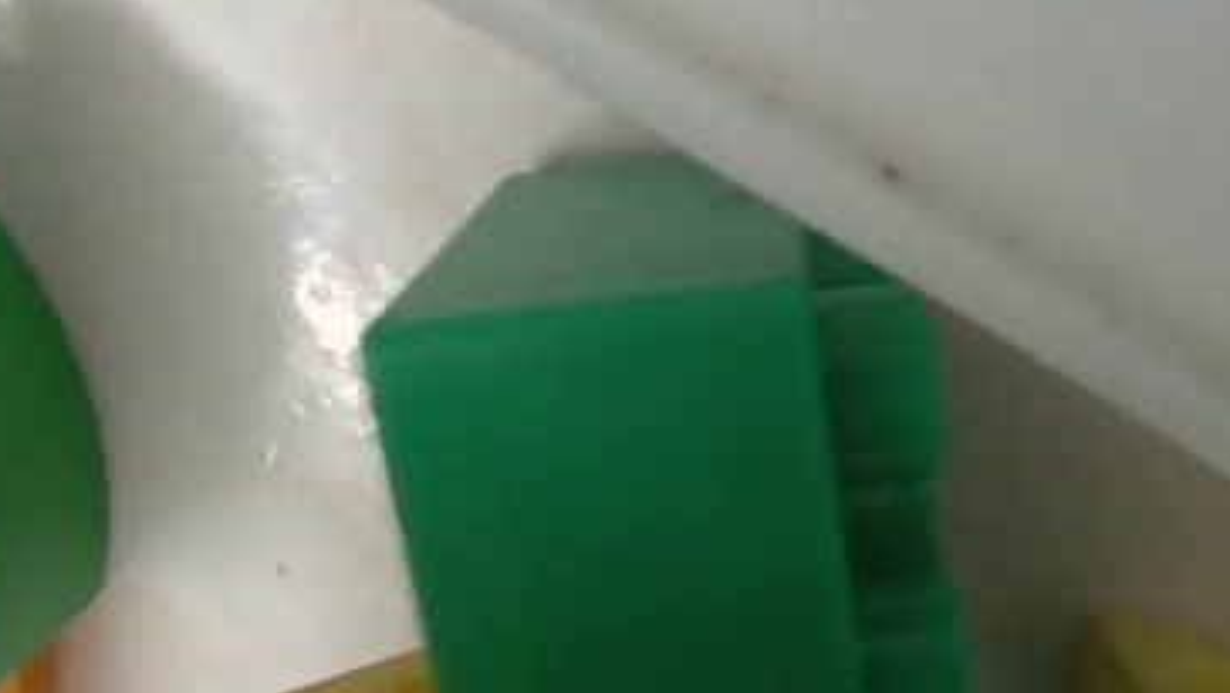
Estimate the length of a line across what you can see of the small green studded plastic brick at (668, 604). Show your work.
Actual size ≈ 2.4 cm
Edges: (428, 631), (941, 574)
Apparent size = sqrt((941 - 428)^2 + (631 - 574)^2) = 516 px
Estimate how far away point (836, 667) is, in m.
0.058
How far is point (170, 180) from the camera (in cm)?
9.0
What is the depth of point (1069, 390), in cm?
8.8
